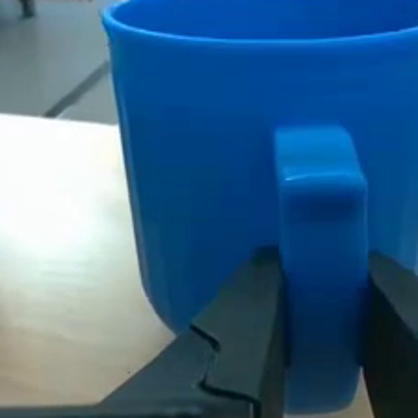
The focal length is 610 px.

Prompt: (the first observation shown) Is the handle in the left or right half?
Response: right

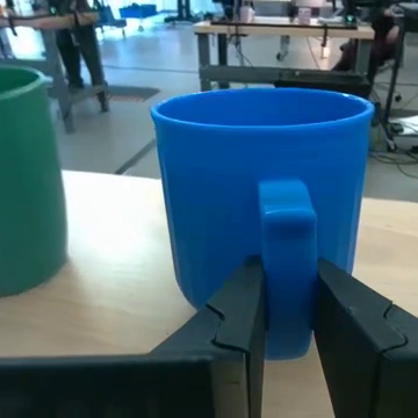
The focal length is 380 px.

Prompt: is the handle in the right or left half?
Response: right

